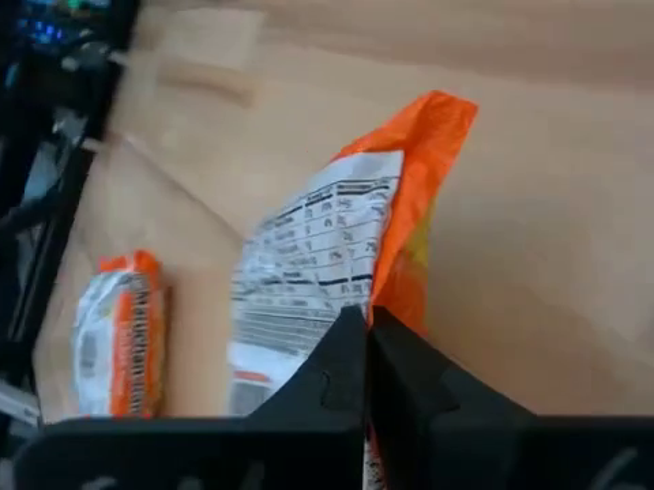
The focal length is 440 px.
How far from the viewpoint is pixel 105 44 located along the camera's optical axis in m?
0.534

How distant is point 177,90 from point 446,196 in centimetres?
31.5

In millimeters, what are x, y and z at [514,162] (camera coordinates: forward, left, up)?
(153, -65, 29)

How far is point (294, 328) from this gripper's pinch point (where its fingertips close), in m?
0.025

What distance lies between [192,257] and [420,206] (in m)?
0.240

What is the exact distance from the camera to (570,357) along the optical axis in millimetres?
128

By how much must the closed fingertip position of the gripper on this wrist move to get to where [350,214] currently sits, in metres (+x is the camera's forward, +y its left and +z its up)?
(0.004, 0.005, 0.027)

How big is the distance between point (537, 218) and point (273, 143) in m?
0.167

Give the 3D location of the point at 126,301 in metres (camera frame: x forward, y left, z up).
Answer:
(0.293, 0.133, -0.038)

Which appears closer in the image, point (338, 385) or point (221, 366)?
point (338, 385)

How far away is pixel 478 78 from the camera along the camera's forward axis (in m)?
0.170

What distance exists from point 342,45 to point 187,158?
173mm

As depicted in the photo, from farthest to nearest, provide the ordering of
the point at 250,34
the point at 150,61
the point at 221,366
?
the point at 150,61, the point at 250,34, the point at 221,366

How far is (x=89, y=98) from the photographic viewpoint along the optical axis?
53.3cm

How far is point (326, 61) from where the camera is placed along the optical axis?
24.3 centimetres

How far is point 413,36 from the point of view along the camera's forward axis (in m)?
0.200

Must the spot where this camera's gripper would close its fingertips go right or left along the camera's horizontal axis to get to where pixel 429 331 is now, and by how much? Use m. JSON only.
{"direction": "right", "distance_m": 0.027}

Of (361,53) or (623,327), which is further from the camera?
(361,53)

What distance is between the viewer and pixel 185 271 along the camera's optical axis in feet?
1.039

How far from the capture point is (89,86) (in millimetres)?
532

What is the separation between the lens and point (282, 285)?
13.1 centimetres

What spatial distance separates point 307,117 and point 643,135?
0.532 feet

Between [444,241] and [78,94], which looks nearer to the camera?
[444,241]

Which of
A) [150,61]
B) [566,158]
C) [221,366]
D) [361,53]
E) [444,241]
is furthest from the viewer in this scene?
[150,61]

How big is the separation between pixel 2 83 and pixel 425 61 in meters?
0.495

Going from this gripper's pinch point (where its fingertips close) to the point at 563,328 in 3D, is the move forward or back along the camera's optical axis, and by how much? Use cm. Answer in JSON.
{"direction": "forward", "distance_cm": 2.2}

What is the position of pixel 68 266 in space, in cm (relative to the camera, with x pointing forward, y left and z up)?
(56.2, 32.9, -2.7)
